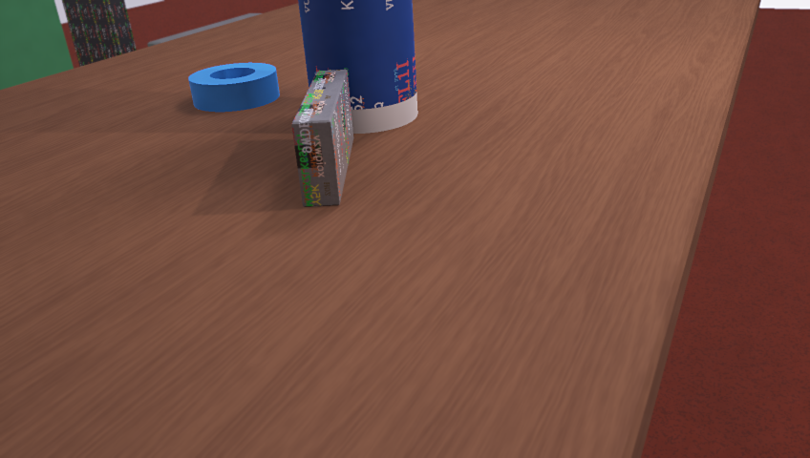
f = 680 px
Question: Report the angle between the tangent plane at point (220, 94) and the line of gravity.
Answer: about 0 degrees

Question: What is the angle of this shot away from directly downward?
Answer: about 63 degrees

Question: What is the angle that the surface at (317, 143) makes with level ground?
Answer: about 90 degrees

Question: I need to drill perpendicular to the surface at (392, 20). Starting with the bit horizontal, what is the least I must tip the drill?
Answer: about 0 degrees

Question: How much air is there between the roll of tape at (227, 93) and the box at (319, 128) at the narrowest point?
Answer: about 96 millimetres

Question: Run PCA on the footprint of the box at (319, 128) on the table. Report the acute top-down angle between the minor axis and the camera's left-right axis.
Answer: about 2 degrees

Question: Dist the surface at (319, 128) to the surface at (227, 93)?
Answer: about 186 millimetres

